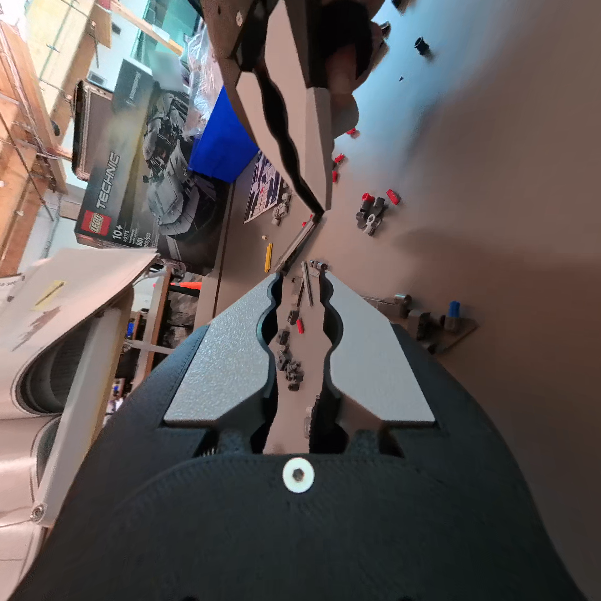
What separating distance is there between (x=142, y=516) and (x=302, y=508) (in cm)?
2.8

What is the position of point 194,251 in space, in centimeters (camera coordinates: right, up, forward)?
(-24.6, 11.4, 58.8)

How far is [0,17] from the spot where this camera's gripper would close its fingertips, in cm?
514.6

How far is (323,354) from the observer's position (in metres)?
0.226

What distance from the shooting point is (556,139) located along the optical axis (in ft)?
0.397

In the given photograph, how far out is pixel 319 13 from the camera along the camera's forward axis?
0.402ft

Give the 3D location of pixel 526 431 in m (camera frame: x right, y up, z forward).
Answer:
(0.097, -0.056, 0.109)

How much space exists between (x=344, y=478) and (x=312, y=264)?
22.2 cm

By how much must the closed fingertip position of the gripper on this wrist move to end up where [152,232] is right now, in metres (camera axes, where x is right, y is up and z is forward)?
(-0.316, 0.130, 0.388)

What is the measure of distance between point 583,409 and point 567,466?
0.075 ft

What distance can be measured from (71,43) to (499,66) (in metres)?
7.889

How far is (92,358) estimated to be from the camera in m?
0.280

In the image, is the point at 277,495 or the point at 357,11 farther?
the point at 357,11

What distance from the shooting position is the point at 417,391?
7.0 cm

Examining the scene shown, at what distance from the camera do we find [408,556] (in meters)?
0.040

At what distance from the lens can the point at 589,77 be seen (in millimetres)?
116

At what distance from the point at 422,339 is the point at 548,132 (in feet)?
0.392

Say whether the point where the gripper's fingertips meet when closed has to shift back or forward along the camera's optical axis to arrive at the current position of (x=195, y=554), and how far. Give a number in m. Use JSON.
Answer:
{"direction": "back", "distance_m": 0.112}

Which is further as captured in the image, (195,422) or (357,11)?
(357,11)

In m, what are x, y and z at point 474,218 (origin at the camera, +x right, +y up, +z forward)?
(0.100, 0.047, 0.145)

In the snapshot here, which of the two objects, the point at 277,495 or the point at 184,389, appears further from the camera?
the point at 184,389

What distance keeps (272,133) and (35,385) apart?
31.4 centimetres

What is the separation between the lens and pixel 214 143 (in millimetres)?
485

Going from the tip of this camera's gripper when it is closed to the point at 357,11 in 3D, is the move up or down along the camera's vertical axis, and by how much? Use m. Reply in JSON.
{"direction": "up", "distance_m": 0.139}

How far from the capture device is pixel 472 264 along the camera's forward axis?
140 millimetres

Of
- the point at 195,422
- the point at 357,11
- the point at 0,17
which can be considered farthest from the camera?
the point at 0,17

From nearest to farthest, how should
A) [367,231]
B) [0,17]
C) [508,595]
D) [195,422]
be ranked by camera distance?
1. [508,595]
2. [195,422]
3. [367,231]
4. [0,17]
